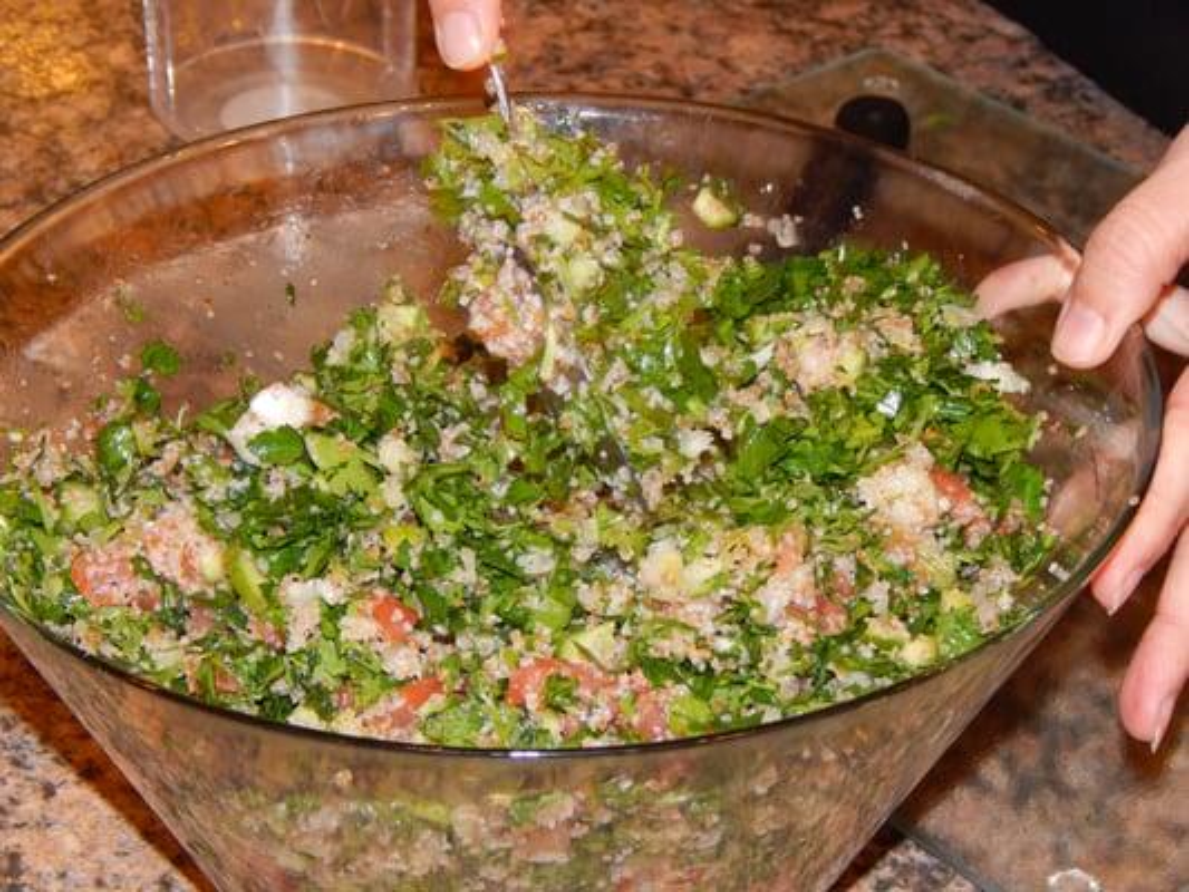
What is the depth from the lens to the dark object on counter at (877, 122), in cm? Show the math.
Edge pixels: (837, 109), (911, 134)
Physical span across the line of sight ~ 3.0 cm
Span in pixels = sqrt((911 - 837)**2 + (134 - 109)**2) = 78 px
Focal length ~ 1800 px
Distance = focal length * physical span / span in pixels = 1800 * 3.0 / 78 = 69.2 cm
